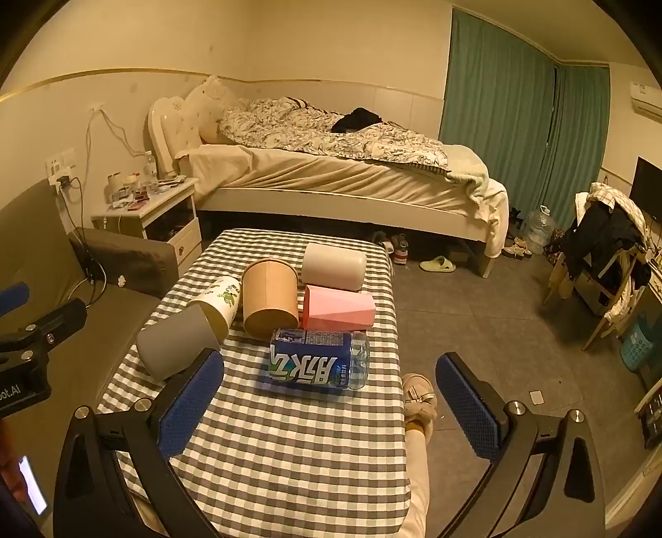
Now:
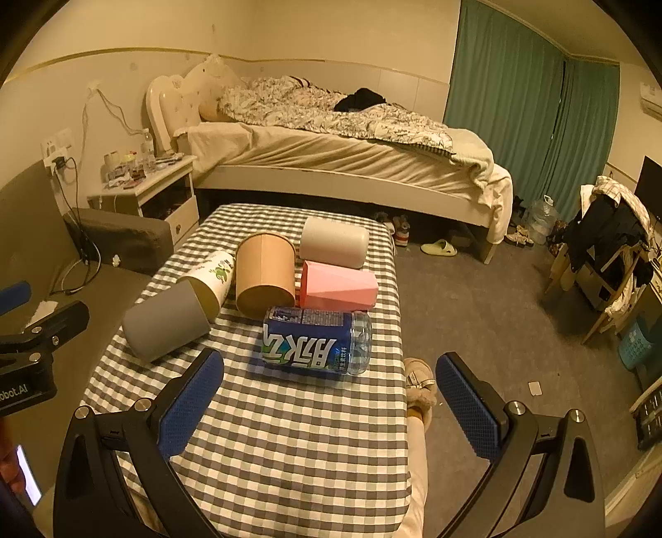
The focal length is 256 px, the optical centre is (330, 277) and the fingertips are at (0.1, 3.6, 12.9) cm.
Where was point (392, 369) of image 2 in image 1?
[389, 383]
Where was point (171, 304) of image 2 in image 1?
[182, 326]
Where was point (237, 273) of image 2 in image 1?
[244, 298]
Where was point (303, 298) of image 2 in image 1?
[306, 320]
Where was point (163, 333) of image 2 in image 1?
[175, 353]
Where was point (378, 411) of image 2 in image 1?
[377, 423]
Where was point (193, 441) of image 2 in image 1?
[204, 452]
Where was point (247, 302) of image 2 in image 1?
[254, 324]
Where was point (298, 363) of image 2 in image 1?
[303, 380]
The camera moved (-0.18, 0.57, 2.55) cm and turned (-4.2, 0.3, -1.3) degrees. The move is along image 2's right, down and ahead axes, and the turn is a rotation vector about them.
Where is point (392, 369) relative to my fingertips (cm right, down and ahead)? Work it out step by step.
Same point in image 1: (389, 383)
Lens distortion: small
Without the rotation = (389, 383) rotated by (4.2, -0.3, 1.3) degrees = (384, 363)
Shift in x = 384 − 392 = -8 px, too small to triangulate
Depth by eye ≈ 28.7 cm
Right of the camera ≈ 7.3 cm
Down from the camera ≈ 11.0 cm
Offset = (right, down, depth) − fingertips = (7.3, 11.0, 28.7) − (0.1, 3.6, 12.9) = (7.2, 7.4, 15.8) cm
If I closed now, would that point be between the fingertips? no
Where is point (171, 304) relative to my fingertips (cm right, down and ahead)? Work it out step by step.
Same point in image 1: (182, 326)
Lens distortion: too large to triangulate
Depth by eye ≈ 24.4 cm
Right of the camera ≈ -17.9 cm
Down from the camera ≈ 3.0 cm
Offset = (right, down, depth) − fingertips = (-17.9, 3.0, 24.4) − (0.1, 3.6, 12.9) = (-18.0, -0.6, 11.5) cm
If I closed now, would that point be between the fingertips? no
